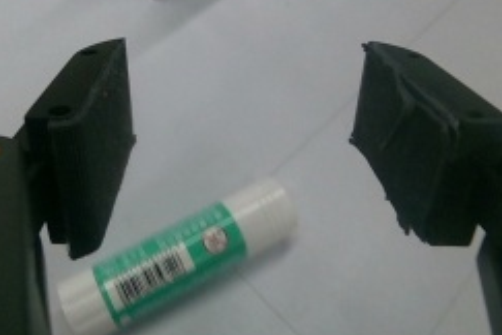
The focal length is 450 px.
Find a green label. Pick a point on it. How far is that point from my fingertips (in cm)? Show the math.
Where the fingertips would meet: pixel (234, 98), depth ≈ 10.8 cm
Green label: pixel (162, 267), depth ≈ 16.8 cm
Forward = object depth − fingertip depth = 16.8 − 10.8 = 6.0 cm
Right of the fingertips ≈ -2.4 cm
Down from the fingertips ≈ 6.1 cm
Distance = √(forward² + right² + down²) = √(6.0² + (-2.4)² + 6.1²) = 8.9 cm
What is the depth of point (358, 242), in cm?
19.8
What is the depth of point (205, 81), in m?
0.246
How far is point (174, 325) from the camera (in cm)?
17.8
